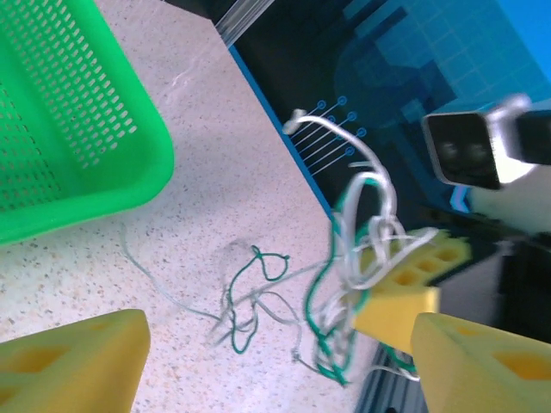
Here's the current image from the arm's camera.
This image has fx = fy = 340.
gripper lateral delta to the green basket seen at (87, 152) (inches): left by 7
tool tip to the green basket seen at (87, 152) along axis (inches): 8
